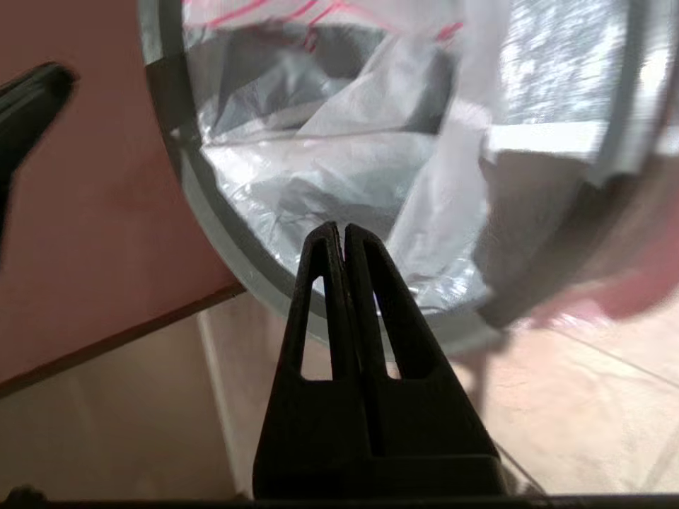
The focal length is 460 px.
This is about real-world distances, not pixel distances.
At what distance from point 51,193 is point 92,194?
5.1 centimetres

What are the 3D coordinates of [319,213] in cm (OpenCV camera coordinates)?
(-1.4, -2.6, 28.8)

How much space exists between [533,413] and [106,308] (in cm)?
58.9

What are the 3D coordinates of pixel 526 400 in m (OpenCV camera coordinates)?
(0.195, 0.153, 0.490)

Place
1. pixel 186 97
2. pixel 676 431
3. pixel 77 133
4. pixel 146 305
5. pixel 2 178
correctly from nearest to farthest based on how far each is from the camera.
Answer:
pixel 2 178, pixel 186 97, pixel 676 431, pixel 77 133, pixel 146 305

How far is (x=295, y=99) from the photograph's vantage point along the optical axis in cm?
28.7

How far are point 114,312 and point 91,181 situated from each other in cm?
20.8

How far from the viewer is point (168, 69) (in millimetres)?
269

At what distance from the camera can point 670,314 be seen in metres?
0.376

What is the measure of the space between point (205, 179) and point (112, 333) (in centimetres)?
49.8

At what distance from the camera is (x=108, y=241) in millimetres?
628

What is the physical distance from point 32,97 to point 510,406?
508 mm

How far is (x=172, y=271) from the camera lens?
728 mm

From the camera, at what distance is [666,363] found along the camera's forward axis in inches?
15.27

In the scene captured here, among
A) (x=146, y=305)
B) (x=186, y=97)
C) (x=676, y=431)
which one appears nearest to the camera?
(x=186, y=97)

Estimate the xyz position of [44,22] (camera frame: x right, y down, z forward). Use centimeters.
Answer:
(-33.3, -26.2, 48.4)

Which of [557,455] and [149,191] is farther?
[149,191]

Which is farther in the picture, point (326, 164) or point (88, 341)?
point (88, 341)

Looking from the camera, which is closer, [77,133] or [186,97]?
[186,97]

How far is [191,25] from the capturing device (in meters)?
0.260

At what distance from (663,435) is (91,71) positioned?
27.92 inches

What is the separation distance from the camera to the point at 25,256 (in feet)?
1.804

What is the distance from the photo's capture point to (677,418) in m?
0.394
